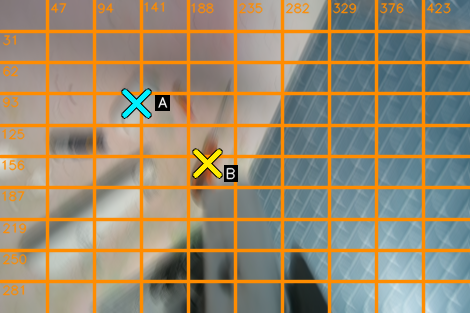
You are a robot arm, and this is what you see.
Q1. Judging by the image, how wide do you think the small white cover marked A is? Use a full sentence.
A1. Measured across, the small white cover marked A comes to 0.030 m.

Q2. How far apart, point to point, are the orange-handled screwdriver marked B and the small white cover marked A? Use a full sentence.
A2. The orange-handled screwdriver marked B and the small white cover marked A sit about 0.203 m from each other.

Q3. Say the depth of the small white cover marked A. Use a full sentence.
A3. The small white cover marked A lies at roughly 0.226 m from the camera.

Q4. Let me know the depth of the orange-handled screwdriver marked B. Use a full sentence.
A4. The distance from the camera to the orange-handled screwdriver marked B is 0.409 m.

